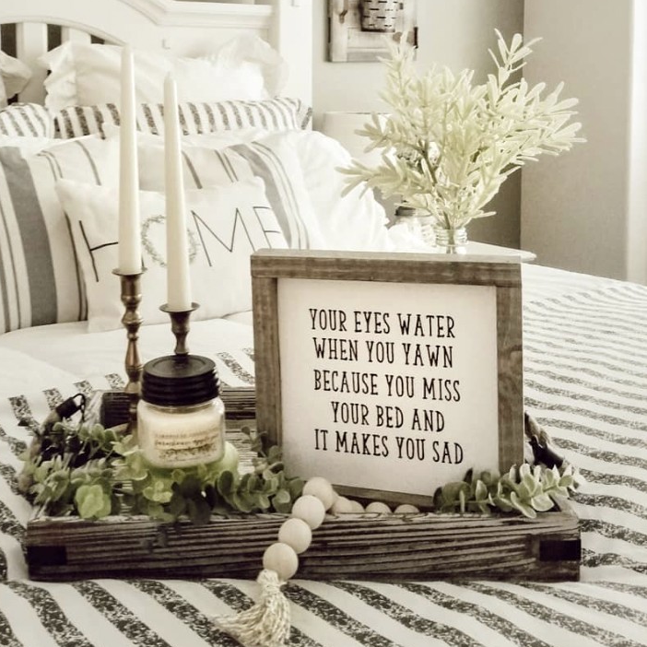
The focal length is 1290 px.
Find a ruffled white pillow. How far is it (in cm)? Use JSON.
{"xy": [152, 70], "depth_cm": 308.2}
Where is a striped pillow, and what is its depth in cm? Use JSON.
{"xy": [191, 117], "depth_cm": 284.7}
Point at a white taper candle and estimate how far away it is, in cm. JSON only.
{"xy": [175, 206], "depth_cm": 139.5}
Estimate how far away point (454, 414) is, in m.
1.37
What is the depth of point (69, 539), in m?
1.30
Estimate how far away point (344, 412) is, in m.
1.41
